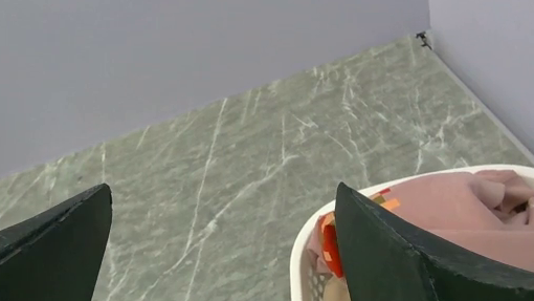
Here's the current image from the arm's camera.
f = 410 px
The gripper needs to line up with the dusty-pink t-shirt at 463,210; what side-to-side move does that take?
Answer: Right: 14.5 cm.
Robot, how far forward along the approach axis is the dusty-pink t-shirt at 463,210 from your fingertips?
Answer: 5.0 cm.
